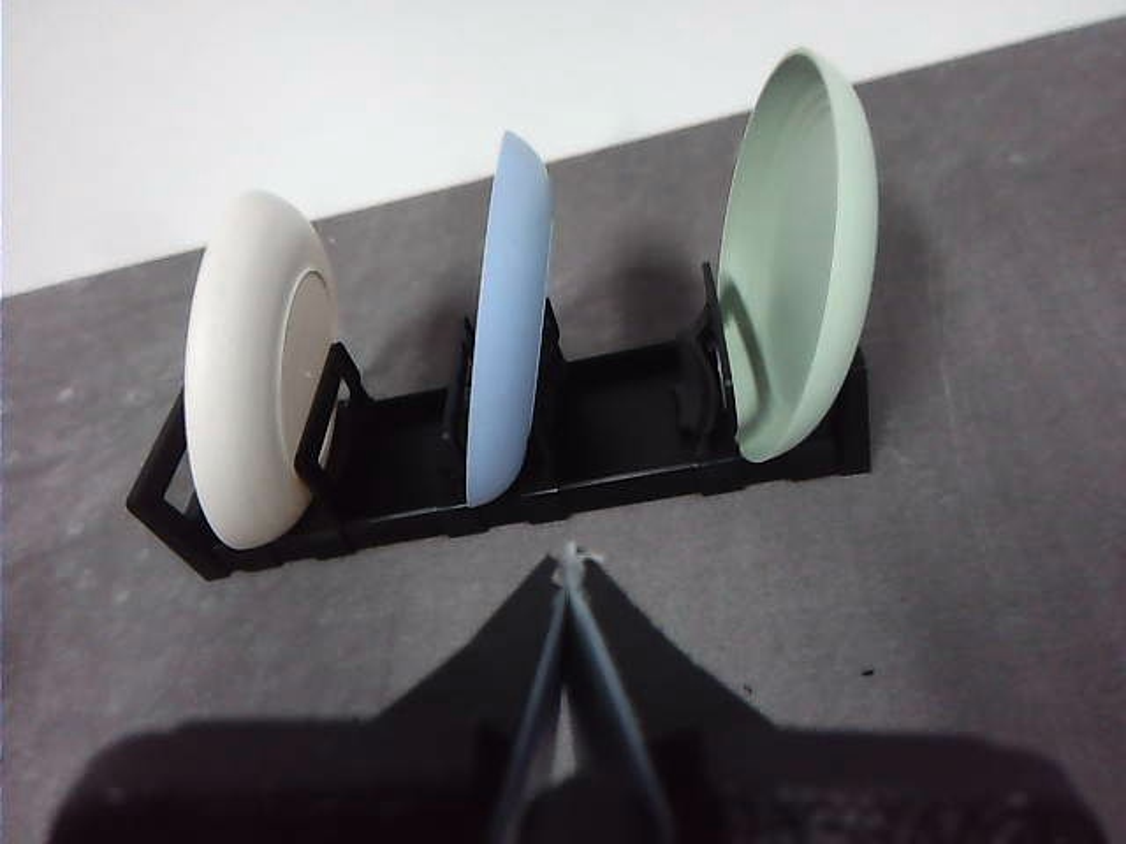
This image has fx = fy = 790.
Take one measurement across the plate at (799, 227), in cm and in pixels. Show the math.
Real size ≈ 17.7 cm
Edge pixels: (771, 456), (823, 60)
Apparent size = √((823 − 771)² + (456 − 60)²) = 399 px
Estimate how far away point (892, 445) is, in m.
0.43
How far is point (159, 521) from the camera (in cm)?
45.6
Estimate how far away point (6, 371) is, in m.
0.74
